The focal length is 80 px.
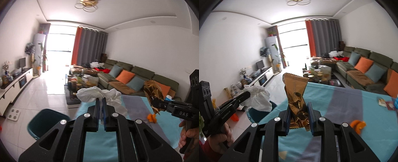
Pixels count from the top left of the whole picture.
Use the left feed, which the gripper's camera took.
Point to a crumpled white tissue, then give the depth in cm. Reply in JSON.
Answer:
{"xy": [89, 94], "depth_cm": 11.9}

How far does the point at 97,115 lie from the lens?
83 millimetres

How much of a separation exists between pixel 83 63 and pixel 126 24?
245.3cm

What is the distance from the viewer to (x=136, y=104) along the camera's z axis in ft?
1.439

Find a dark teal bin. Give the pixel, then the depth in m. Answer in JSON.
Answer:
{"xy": [46, 119], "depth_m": 0.304}

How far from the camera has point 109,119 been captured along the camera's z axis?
2.99 inches

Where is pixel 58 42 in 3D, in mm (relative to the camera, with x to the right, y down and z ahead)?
(-2093, -1925, 3089)

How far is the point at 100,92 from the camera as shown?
0.122 metres

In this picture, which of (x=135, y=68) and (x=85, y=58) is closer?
(x=135, y=68)

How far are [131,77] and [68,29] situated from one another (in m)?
3.633

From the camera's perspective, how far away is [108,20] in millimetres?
2250

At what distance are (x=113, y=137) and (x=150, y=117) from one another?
8.95 inches

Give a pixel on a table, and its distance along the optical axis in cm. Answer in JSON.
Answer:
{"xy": [139, 103], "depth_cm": 45.4}

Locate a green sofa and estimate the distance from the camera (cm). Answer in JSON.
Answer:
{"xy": [136, 73], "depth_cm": 192.8}

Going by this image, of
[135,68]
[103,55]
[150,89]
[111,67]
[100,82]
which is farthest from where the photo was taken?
[103,55]

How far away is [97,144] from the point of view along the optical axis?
0.175 m

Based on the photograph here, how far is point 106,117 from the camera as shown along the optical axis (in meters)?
0.077

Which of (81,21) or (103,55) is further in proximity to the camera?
(103,55)

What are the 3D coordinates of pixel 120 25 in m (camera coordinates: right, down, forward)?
(0.794, -2.128, 2.331)

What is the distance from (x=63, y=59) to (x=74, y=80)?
10.475ft

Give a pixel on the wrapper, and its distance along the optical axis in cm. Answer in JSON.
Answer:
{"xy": [153, 92], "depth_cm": 15.7}

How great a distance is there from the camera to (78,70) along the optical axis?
7.561ft
